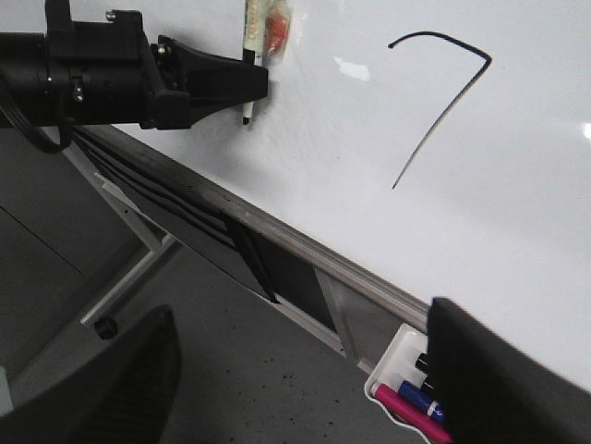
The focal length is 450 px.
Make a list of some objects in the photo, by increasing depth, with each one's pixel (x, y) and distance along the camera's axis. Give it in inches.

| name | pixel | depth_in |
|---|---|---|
| black cable | [11, 109] | 9.9 |
| pink marker | [382, 393] | 16.8 |
| white plastic tray | [396, 365] | 17.4 |

